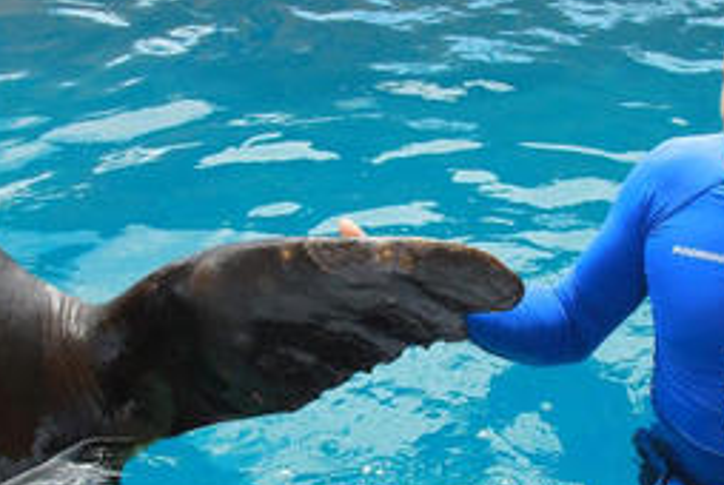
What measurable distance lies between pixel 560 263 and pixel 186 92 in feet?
7.01

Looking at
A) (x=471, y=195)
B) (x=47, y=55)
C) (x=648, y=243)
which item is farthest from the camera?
(x=47, y=55)

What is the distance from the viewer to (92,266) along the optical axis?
483 centimetres

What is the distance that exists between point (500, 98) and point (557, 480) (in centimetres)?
264

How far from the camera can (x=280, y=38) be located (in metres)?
6.84

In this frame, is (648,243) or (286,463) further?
(286,463)

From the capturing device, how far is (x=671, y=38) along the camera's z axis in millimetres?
6970

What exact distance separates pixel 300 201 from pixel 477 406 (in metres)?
1.37

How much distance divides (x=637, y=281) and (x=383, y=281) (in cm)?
71

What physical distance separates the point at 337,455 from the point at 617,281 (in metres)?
1.12

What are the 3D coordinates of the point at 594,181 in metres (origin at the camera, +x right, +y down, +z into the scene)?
(0.92, -0.24, 5.49)

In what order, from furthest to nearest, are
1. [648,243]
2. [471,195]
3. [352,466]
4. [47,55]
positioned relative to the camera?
[47,55], [471,195], [352,466], [648,243]

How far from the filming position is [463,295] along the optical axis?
2.80 m

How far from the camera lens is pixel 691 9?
735cm

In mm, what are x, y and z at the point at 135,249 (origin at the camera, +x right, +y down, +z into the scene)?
(-812, 27, 4929)

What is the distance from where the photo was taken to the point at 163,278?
9.95 ft

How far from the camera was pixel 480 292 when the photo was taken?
278 centimetres

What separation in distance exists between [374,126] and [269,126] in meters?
0.45

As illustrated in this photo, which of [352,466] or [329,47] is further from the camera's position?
[329,47]

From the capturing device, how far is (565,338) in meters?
3.23

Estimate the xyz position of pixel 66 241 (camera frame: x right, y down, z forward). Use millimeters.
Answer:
(-1071, -4, 4993)

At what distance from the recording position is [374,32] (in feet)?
22.8

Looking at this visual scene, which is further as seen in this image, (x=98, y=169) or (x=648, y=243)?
(x=98, y=169)
